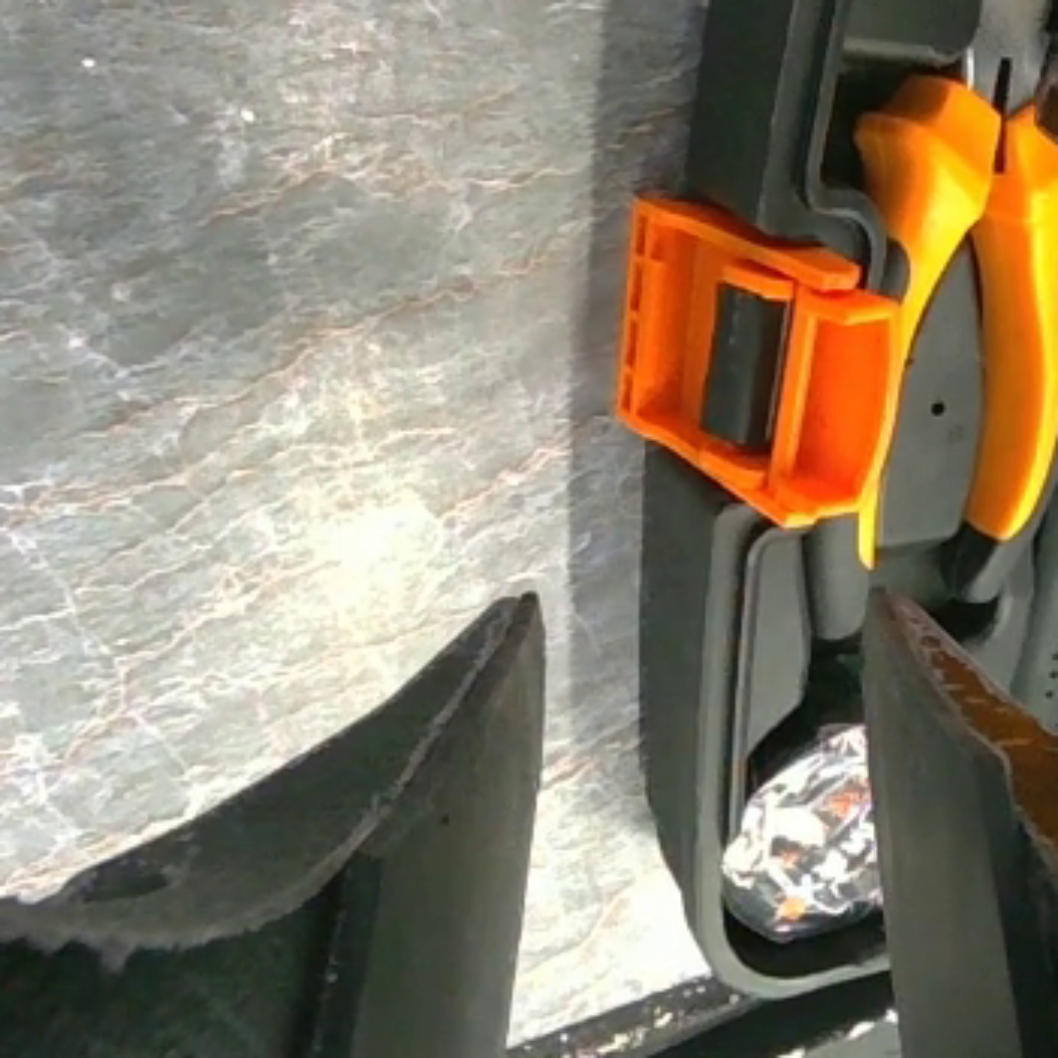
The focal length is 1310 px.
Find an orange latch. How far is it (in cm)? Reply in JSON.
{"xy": [800, 471], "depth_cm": 18.6}
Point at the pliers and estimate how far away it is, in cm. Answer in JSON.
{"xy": [969, 176], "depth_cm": 19.4}
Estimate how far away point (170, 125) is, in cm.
16.5
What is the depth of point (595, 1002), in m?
0.266
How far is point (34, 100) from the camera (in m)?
0.156
